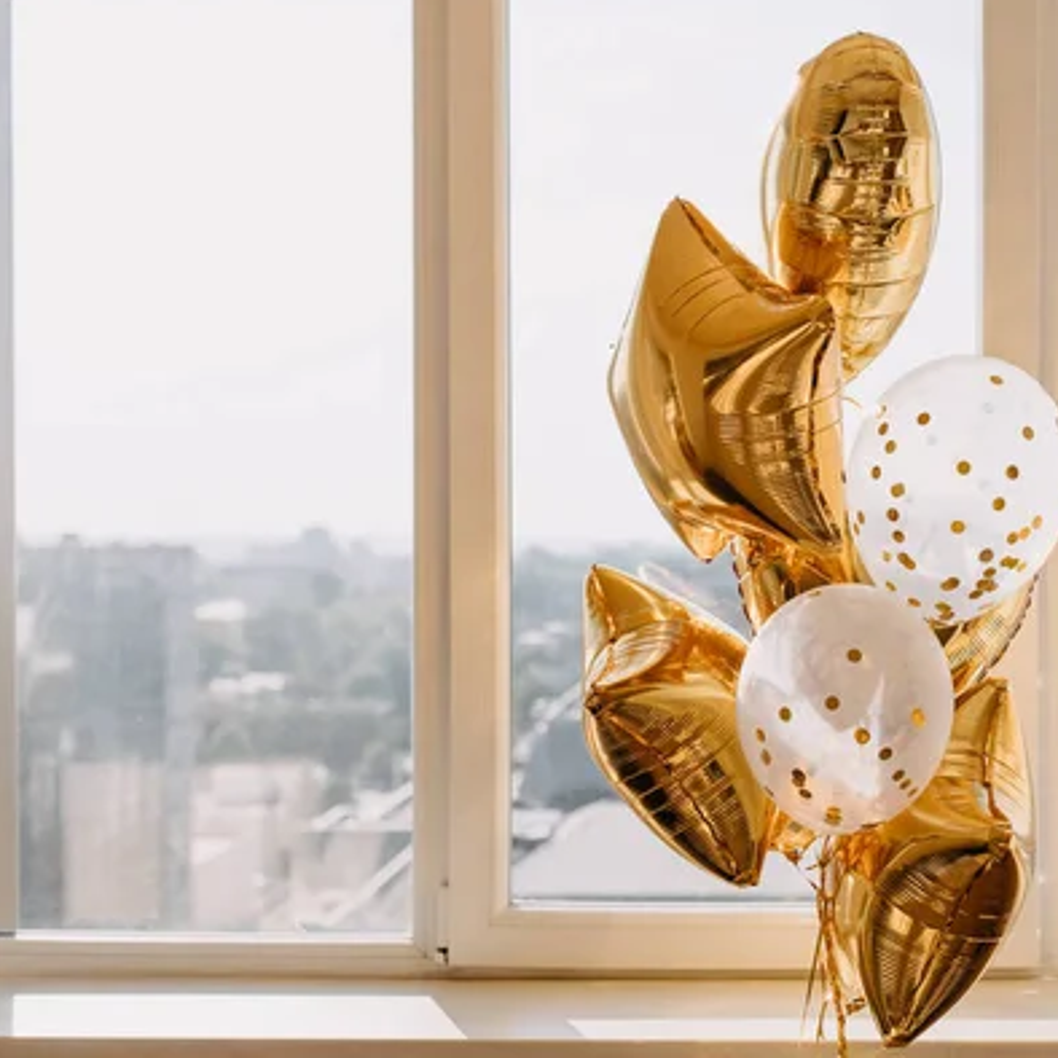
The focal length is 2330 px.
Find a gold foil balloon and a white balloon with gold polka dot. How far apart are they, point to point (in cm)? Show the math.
Gold foil balloon: at (731, 396), depth ≈ 268.7 cm
White balloon with gold polka dot: at (959, 484), depth ≈ 269.7 cm
Difference in the image plane ≈ 28.4 cm
Depth difference = 269.7 - 268.7 = 1.0 cm
Straight-line distance = √(difference in the image plane² + depth difference²) = √(28.4² + 1.0²) = 28.4 cm
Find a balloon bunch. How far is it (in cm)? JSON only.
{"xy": [828, 559], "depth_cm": 283.2}
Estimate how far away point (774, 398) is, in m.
2.690
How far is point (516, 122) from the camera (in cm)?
343.4
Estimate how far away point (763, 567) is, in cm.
287.7
